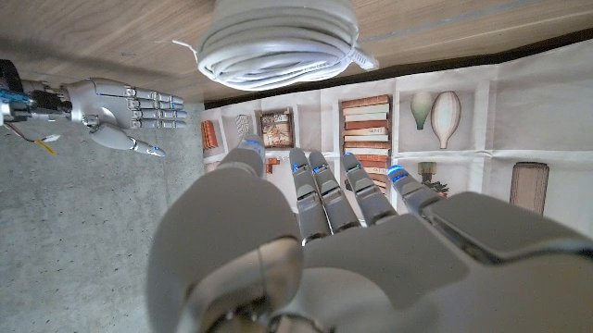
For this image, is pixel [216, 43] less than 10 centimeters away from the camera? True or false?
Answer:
false
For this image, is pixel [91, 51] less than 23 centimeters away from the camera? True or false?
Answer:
false
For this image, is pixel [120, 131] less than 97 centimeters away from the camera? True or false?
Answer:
true
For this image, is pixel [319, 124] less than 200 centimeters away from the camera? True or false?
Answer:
true
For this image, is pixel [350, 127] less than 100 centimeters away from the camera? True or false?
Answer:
true
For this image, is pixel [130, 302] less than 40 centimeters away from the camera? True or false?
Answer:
false
